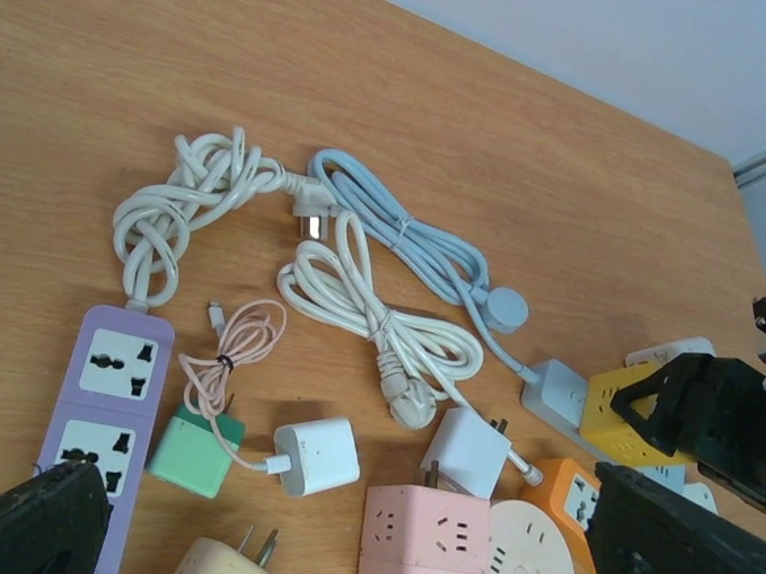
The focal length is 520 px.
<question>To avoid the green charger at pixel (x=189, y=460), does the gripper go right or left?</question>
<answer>Right</answer>
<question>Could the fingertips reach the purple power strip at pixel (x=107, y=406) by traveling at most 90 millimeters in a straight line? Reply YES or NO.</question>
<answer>NO</answer>
